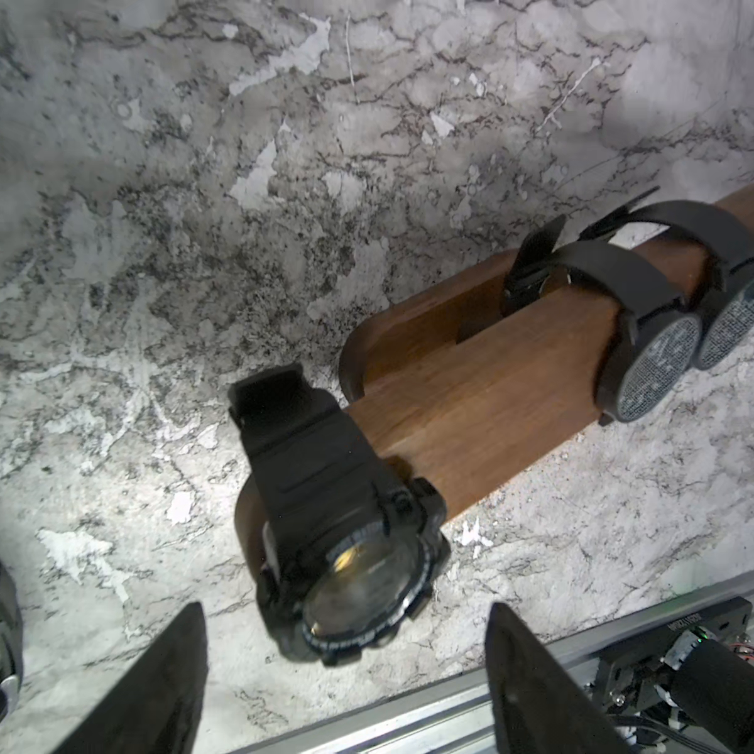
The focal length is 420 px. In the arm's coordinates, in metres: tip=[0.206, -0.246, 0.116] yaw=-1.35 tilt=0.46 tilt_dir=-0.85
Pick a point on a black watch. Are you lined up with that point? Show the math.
Black watch: at (356, 548)
Spot straight below the gripper: (333, 615)
Offset right in the image ≈ 0.006 m
Offset up in the image ≈ 0.016 m
Image right, in the arm's axes = (cos(yaw), sin(yaw)) = (cos(-1.35), sin(-1.35)) = (0.219, -0.976)
Image up, in the arm's axes = (-sin(yaw), cos(yaw)) = (0.976, 0.219)
Move = offset right · image right + offset up · image up = 0.006 · (0.219, -0.976) + 0.016 · (0.976, 0.219) = (0.017, -0.002) m
Goal = tip + move = (0.206, -0.246) + (0.017, -0.002) = (0.223, -0.248) m
Distance to move = √(0.017² + (-0.002)²) = 0.017 m
Lined up (within 0.02 m)? 0.017 < 0.02, so yes
